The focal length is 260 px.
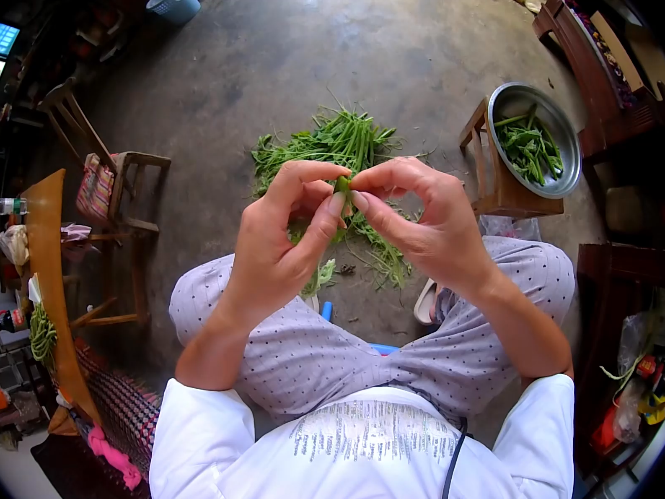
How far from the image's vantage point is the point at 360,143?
716 mm

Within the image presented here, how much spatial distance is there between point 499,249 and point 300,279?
445 mm

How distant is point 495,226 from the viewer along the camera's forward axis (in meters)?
0.662

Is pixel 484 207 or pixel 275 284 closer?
pixel 275 284

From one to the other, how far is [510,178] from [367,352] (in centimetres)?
47.7

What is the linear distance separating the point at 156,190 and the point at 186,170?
0.197 m

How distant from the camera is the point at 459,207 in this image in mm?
155

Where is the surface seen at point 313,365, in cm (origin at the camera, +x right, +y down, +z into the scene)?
(-3.2, 19.9, 41.3)

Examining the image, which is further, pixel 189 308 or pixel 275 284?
pixel 189 308

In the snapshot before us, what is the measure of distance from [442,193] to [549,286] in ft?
0.770

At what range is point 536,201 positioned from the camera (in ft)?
1.432

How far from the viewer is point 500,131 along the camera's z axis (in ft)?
1.407

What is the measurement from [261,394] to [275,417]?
0.110 metres

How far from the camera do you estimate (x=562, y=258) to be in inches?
9.73

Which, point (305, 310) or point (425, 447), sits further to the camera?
point (305, 310)

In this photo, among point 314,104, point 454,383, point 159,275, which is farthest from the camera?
point 159,275

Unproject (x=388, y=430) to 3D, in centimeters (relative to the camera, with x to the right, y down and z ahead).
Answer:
(6.7, 20.9, 24.1)

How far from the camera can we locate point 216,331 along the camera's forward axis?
0.673 ft

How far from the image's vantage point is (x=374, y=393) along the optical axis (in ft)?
1.243

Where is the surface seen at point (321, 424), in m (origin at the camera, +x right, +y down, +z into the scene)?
(-0.010, 0.201, 0.248)

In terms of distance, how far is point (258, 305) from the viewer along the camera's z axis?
0.183 metres

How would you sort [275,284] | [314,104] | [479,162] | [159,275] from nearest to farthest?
1. [275,284]
2. [479,162]
3. [314,104]
4. [159,275]

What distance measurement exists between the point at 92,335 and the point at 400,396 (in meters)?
1.654
